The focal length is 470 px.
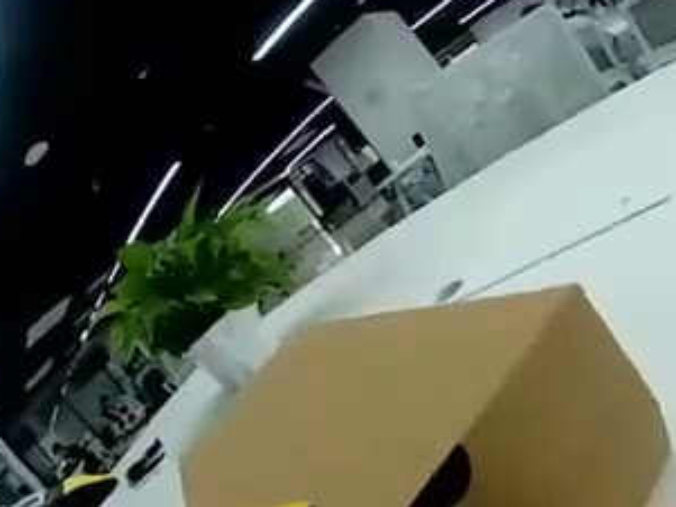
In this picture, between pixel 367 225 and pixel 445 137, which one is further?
pixel 367 225

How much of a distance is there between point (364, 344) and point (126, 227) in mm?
5503

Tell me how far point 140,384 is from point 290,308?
467.8cm

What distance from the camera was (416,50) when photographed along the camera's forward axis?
4928 millimetres

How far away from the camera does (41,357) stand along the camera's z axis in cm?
458.2

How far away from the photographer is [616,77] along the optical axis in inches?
83.62

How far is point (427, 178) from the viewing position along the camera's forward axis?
4.023 metres

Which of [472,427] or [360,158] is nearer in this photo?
[472,427]

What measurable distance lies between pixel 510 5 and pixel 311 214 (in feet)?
11.158

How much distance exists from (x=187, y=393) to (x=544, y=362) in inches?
57.14

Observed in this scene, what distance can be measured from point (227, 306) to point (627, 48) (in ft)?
8.994

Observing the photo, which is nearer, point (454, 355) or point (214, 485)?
point (454, 355)

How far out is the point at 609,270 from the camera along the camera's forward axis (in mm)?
294

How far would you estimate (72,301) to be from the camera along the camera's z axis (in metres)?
4.982

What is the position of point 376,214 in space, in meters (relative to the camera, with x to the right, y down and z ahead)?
(0.431, -0.450, 5.394)

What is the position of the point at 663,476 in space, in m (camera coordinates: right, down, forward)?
(0.125, 0.087, 0.137)

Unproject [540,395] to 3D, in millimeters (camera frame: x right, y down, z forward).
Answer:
(54, 39, 116)

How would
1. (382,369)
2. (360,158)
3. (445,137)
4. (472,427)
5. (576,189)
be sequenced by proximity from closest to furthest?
(472,427)
(382,369)
(576,189)
(445,137)
(360,158)

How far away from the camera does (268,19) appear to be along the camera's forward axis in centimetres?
401.5

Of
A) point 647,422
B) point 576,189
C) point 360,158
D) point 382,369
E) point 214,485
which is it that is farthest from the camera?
point 360,158

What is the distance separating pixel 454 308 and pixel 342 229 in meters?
5.365

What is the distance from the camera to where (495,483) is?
4.16 inches

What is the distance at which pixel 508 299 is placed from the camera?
0.502 ft
